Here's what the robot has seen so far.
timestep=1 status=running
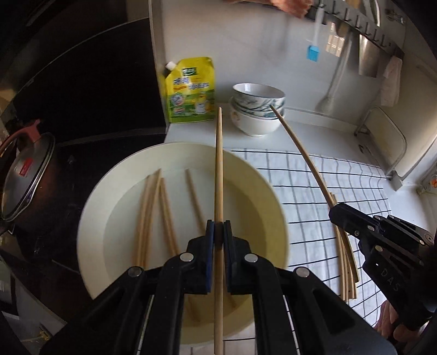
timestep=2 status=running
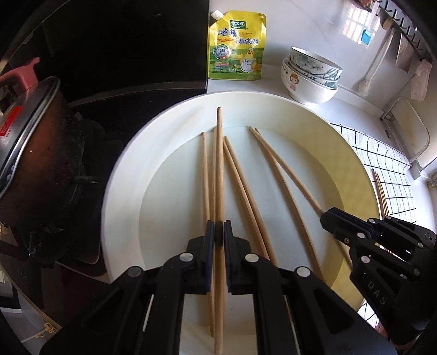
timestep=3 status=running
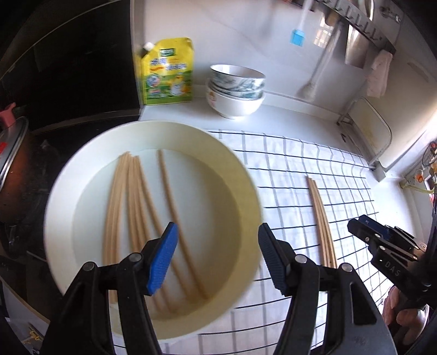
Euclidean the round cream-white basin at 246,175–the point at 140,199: 0.15 meters.
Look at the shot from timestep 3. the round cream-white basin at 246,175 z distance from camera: 0.21 meters.
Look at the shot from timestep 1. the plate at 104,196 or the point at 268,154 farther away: The point at 268,154.
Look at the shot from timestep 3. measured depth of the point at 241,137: 0.33 meters.
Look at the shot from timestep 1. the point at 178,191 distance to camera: 0.28 meters.
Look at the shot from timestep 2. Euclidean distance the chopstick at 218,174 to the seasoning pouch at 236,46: 0.30 meters.
